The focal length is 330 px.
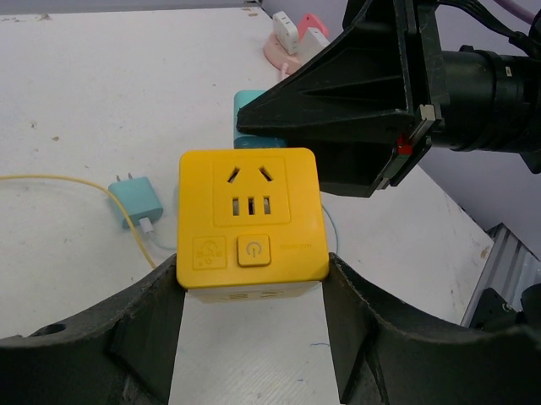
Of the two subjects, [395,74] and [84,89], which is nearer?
[395,74]

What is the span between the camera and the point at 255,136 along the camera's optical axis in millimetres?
163

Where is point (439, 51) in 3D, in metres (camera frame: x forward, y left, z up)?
(0.165, -0.083, 0.078)

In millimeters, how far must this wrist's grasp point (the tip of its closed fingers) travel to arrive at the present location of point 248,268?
25

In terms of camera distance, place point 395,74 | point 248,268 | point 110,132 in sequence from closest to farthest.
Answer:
point 248,268 → point 395,74 → point 110,132

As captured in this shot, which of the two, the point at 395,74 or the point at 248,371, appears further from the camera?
the point at 248,371

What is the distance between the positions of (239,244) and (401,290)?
1.286 feet

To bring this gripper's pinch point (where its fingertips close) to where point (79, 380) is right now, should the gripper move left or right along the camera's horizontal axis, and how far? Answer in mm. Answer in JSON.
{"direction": "left", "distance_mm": 29}

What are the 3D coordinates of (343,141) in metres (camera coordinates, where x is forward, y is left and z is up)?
(0.163, -0.033, 0.032)

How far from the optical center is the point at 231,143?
1.534 feet

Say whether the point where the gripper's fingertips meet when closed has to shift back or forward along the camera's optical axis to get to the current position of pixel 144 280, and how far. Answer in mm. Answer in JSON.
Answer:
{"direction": "back", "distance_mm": 37}

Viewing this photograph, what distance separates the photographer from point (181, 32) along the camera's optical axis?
1.844 ft

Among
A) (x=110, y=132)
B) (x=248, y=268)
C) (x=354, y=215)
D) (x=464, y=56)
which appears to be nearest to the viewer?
(x=248, y=268)

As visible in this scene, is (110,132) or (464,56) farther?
(110,132)

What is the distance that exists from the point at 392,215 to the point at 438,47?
1.298 feet

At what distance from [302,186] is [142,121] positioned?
0.349 meters

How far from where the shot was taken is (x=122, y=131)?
0.398m

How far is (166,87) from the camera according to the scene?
47.3 cm

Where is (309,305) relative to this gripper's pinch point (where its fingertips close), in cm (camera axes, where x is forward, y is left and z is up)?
(23.1, -4.7, -9.1)

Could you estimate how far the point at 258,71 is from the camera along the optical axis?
598 mm

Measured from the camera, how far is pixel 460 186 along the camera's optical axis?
67.8cm

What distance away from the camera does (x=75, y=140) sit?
36.5 cm

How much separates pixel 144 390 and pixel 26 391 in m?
0.049

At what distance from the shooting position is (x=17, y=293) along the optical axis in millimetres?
268

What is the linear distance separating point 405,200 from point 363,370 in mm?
526

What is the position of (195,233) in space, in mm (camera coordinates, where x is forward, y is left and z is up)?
(127, 31, -11)

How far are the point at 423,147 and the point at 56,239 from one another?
1.036ft
